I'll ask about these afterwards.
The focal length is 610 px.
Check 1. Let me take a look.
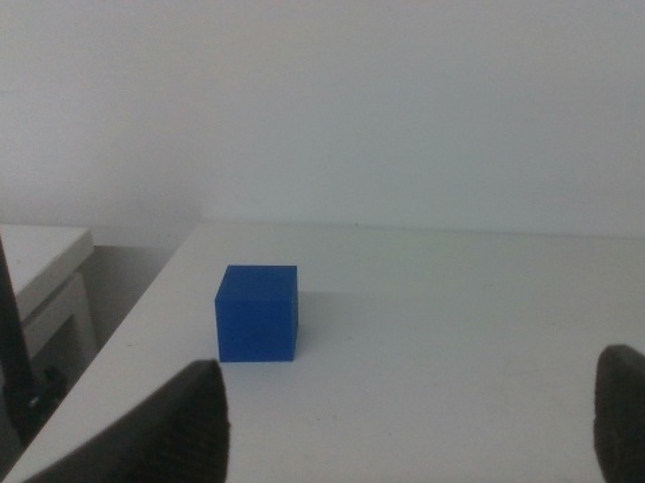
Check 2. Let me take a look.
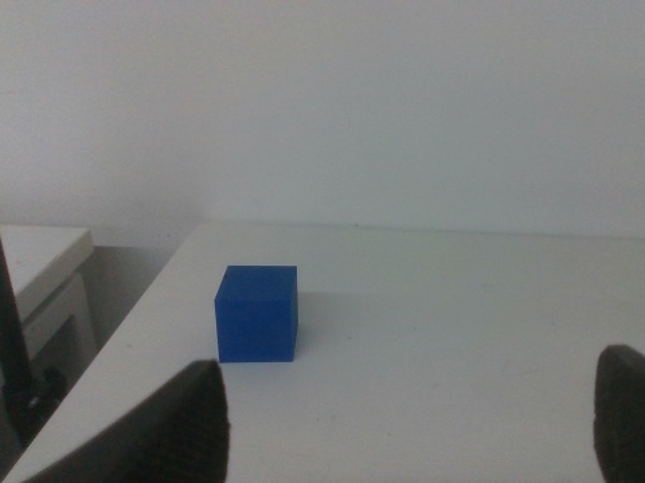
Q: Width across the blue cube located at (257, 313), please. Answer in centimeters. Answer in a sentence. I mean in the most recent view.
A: Width-wise, the blue cube located at (257, 313) comes in at 5.5cm.
